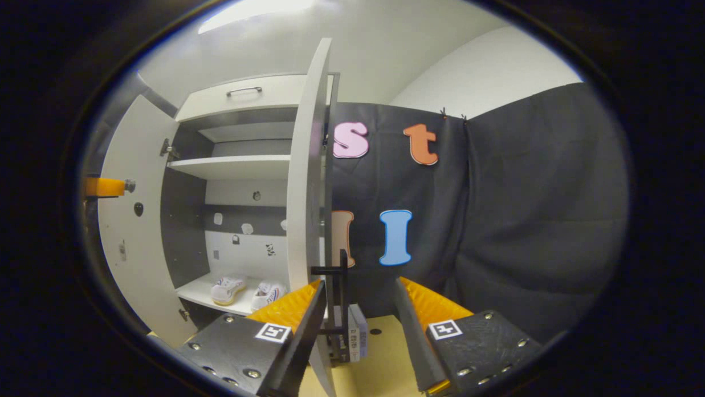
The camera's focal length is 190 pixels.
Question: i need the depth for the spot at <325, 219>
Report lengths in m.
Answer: ~0.366m

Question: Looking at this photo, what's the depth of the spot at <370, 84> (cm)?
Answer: ~165.7cm

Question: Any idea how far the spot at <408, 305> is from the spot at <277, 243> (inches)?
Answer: ~24.3in

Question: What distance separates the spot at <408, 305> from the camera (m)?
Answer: ~0.095m

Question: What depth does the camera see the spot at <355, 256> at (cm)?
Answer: ~85.3cm

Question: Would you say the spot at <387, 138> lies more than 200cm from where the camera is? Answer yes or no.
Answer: No

